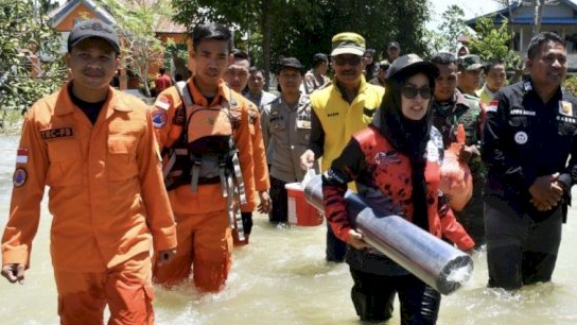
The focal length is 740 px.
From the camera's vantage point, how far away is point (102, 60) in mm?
3691

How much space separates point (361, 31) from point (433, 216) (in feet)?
84.7

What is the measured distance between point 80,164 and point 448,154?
241 cm

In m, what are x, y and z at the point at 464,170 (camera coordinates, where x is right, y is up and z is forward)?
(1.10, -0.05, 4.65)

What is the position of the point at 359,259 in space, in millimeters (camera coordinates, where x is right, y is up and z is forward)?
(388, -534, 4077)

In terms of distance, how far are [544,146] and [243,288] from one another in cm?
254

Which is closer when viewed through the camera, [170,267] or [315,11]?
[170,267]

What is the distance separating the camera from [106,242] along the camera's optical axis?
367 centimetres

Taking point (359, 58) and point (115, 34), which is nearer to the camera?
point (115, 34)

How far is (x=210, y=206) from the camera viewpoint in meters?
5.08

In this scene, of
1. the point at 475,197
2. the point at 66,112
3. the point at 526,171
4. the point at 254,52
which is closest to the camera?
the point at 66,112

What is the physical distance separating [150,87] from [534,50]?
1283 inches

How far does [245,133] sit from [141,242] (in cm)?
173

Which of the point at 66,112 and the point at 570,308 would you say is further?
the point at 570,308

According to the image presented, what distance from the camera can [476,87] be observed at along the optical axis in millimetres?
7065

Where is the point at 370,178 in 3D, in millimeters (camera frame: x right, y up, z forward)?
(431, -86, 3891)

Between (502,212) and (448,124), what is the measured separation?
1.10 meters

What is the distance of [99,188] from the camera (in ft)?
11.9

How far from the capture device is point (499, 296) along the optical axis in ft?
17.1

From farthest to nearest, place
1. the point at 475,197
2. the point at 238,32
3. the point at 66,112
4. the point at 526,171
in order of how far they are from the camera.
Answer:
1. the point at 238,32
2. the point at 475,197
3. the point at 526,171
4. the point at 66,112

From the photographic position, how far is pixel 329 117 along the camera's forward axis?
5.73 m

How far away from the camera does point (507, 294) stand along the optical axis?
5.19 m

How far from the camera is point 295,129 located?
25.5 feet
